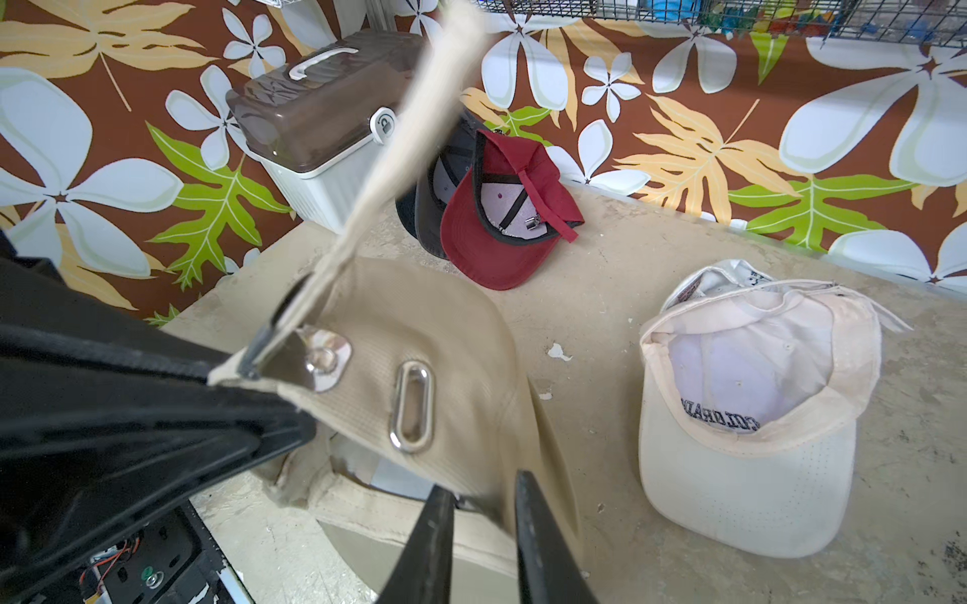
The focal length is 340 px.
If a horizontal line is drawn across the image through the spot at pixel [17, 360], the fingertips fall below it.
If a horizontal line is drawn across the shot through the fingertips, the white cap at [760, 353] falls above it.
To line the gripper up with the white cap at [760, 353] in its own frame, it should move 31.6 cm to the right and 13.4 cm down.
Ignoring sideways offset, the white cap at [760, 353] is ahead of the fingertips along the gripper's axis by 26.1 cm.
